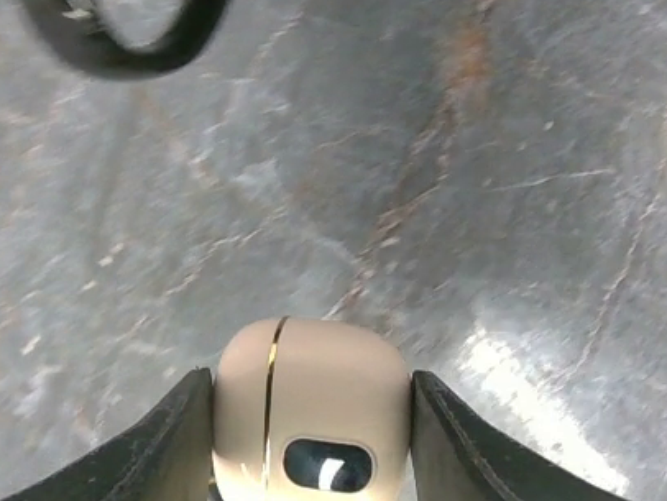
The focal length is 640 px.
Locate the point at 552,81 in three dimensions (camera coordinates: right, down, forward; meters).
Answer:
(0.053, -0.040, 0.158)

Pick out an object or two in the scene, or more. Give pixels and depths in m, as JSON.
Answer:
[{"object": "cream charging case", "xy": [308, 449], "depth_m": 0.131}]

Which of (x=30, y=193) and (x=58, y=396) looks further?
(x=58, y=396)

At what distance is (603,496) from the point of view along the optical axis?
0.08m

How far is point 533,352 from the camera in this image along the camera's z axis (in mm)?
176

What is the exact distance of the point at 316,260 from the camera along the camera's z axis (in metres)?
0.19

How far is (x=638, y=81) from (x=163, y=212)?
0.459 feet

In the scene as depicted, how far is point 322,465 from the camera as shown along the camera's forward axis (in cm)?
13.2

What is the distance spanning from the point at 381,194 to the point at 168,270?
0.08 m

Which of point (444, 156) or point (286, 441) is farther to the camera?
point (444, 156)

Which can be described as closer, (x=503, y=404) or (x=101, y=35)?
(x=101, y=35)

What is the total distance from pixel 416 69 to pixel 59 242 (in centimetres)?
13.9

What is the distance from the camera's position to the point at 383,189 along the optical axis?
0.18m

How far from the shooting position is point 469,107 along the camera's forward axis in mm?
166

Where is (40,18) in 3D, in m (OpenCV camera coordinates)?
(-0.051, -0.040, 0.114)

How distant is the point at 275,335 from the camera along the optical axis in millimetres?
134

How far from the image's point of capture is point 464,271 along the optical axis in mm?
177

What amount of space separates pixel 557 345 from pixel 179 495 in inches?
4.49
